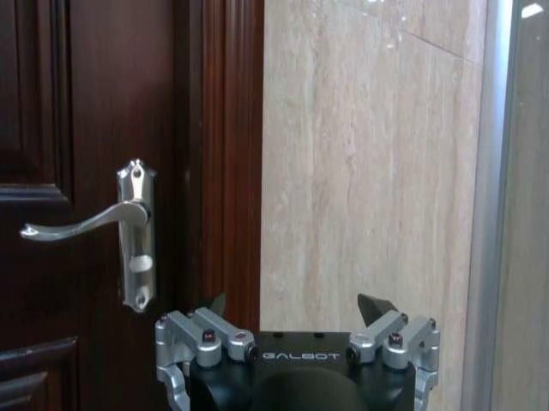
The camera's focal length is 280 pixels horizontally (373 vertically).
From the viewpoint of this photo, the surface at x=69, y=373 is 32.7 cm away.
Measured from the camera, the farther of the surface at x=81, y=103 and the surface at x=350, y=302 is the surface at x=350, y=302.
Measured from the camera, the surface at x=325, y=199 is 38.0 cm away.
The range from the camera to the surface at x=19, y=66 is 29.0 cm.
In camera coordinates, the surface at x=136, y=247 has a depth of 34.4 cm.
